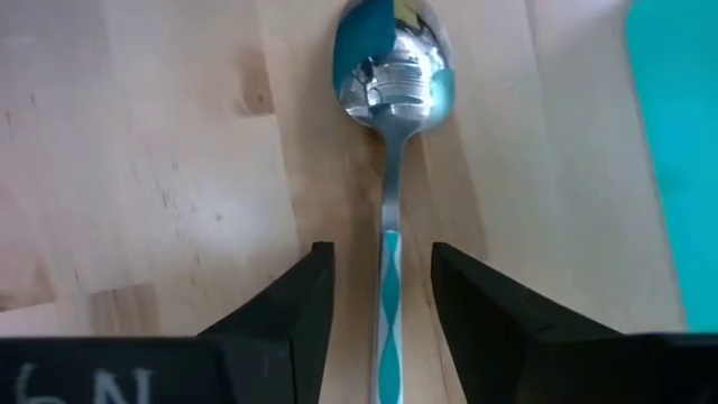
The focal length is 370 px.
How far must the jaws travel forward to reach the level of the spoon?

2.1 cm

How should I move — left/right, up/down — so the gripper aims at the spoon?

right by 0.0 cm, up by 5.8 cm

What is the two-direction offset between the gripper axis and the light blue handle at (389, 369)?

left by 0.1 cm, down by 2.9 cm

